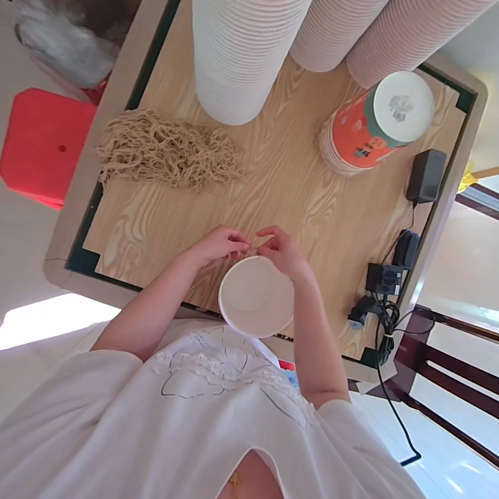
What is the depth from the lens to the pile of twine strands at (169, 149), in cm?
57.2
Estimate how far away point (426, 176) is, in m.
0.658
